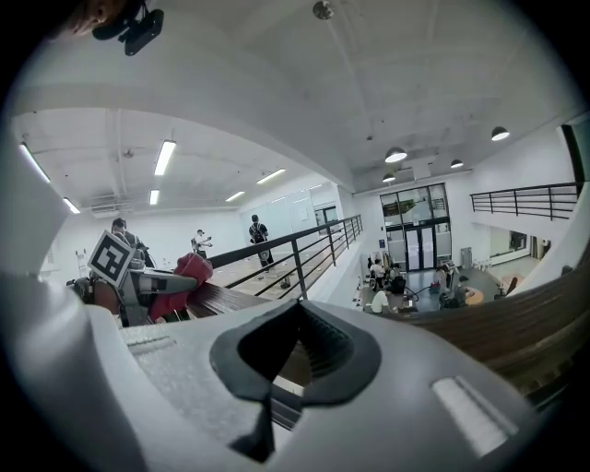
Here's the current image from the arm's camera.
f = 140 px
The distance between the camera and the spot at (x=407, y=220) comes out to 5.96 metres.
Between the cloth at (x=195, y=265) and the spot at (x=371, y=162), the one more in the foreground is the cloth at (x=195, y=265).
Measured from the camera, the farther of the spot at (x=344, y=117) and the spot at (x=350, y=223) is the spot at (x=350, y=223).
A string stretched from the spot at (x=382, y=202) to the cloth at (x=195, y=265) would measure 7.74 metres.
